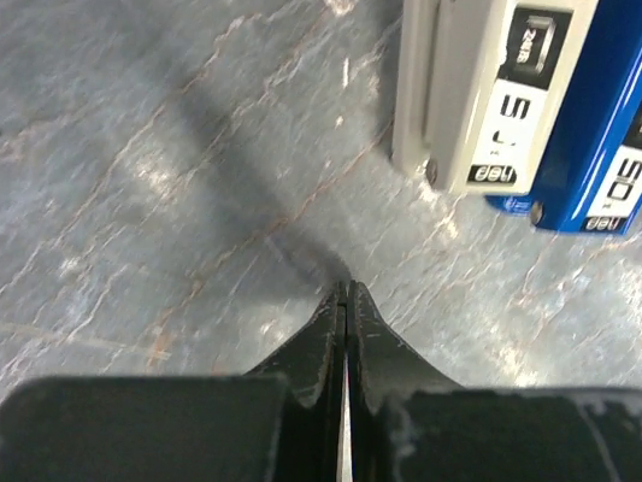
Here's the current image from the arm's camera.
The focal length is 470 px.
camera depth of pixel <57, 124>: 124 millimeters
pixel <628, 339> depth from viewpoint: 184 millimeters
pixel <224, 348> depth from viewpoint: 156 millimeters
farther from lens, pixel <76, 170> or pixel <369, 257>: pixel <369, 257>
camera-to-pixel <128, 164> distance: 130 millimeters
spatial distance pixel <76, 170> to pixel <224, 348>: 69 millimeters
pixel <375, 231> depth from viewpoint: 149 millimeters
